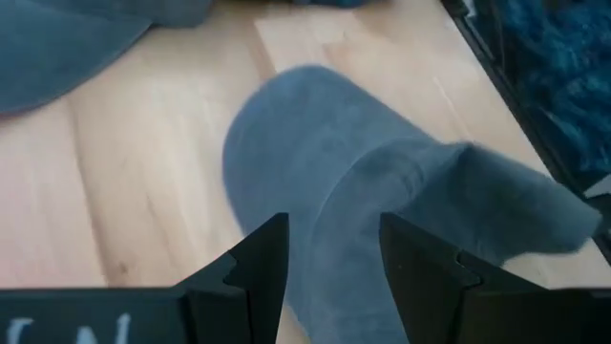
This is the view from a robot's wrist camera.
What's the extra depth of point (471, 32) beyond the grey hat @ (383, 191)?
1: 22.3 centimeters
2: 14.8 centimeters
2

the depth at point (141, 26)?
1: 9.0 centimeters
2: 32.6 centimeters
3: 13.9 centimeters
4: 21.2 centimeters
4

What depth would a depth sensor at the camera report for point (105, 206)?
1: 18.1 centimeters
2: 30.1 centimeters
1

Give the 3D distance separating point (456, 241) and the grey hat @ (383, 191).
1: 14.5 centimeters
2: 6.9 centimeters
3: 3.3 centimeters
2

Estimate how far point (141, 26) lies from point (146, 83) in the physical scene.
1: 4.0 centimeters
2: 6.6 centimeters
1

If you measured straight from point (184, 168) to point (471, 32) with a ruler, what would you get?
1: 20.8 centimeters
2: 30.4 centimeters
2

